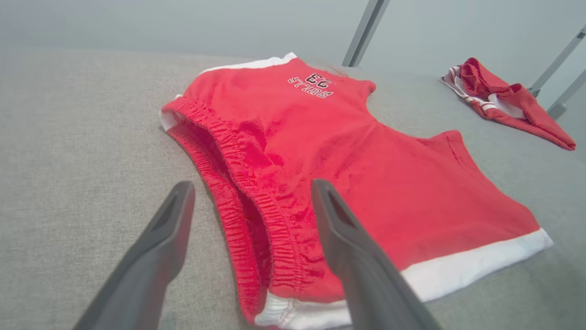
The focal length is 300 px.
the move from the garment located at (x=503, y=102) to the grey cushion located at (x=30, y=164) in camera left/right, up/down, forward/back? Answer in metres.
Left: 0.564 meters, then down: 0.106 meters, then back: 0.272 meters.
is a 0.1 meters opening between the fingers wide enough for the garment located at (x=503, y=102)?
Yes.
